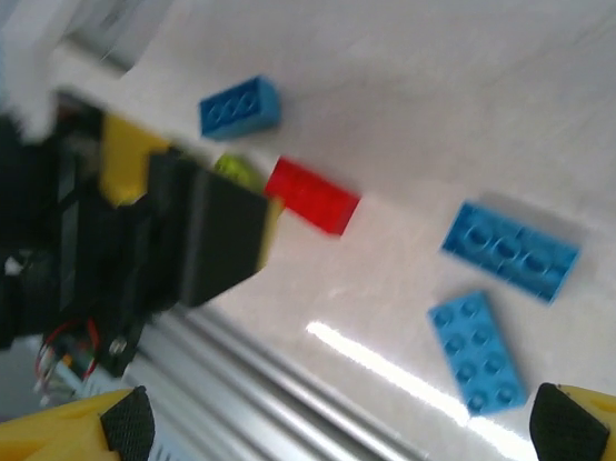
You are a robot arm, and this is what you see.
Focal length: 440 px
The true length of the blue brick at pixel (523, 256), not its pixel size, is 6.2cm.
The blue brick at pixel (523, 256) is at a depth of 22.7cm.
From the image, the width of the blue brick at pixel (523, 256) is estimated at 3.0cm.
